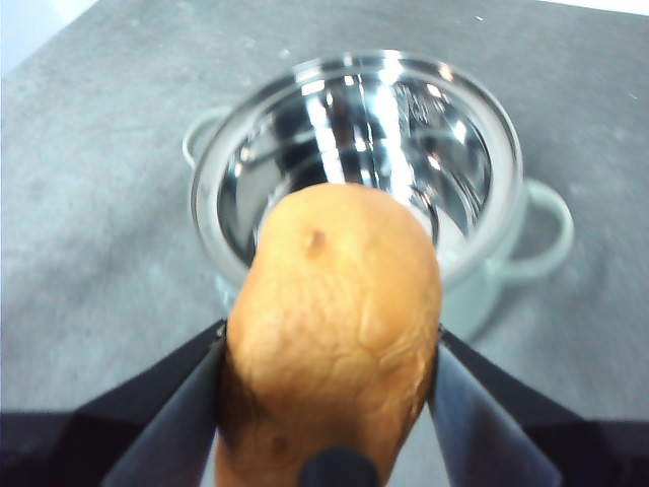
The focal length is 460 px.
> closer one? the orange-brown potato located at (x=335, y=325) / the surface at (x=616, y=258)
The orange-brown potato located at (x=335, y=325) is nearer.
> closer one? the surface at (x=298, y=279) / the surface at (x=237, y=259)
The surface at (x=298, y=279) is nearer.
> closer one? the surface at (x=154, y=63) / the surface at (x=330, y=249)
The surface at (x=330, y=249) is nearer.
> closer one? the surface at (x=288, y=410) / the surface at (x=8, y=281)
The surface at (x=288, y=410) is nearer.
> How far is the orange-brown potato located at (x=335, y=325) located from the surface at (x=237, y=259)? (in m)
Just about 0.238 metres.
> How far is the surface at (x=616, y=258) away from the surface at (x=8, y=281)? (in m)
That's roughly 0.607 metres.
